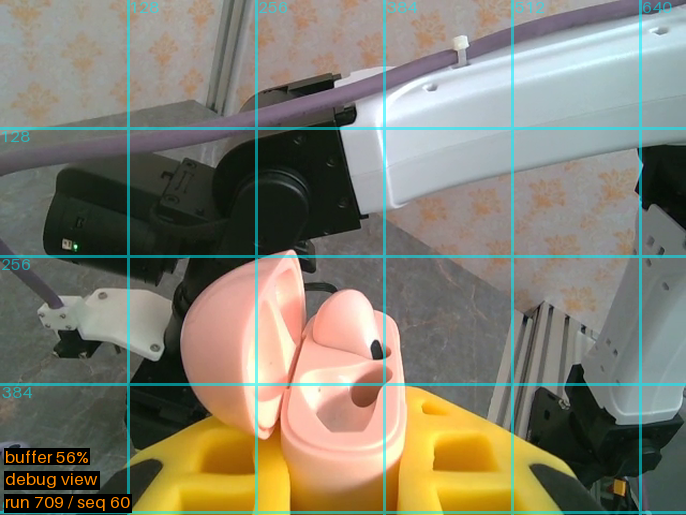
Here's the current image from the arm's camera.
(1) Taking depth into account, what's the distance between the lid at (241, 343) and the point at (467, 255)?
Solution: ~73.8 cm.
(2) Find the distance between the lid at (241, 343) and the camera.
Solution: ~5.9 cm.
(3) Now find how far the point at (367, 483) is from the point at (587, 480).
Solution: ~47.0 cm.
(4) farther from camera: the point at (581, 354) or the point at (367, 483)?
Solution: The point at (581, 354).
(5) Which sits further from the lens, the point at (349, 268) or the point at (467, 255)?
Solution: The point at (467, 255).
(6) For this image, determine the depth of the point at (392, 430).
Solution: ~6.3 cm.
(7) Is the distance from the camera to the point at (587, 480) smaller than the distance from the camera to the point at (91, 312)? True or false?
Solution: False.
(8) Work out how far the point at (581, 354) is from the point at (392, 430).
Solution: ~69.3 cm.
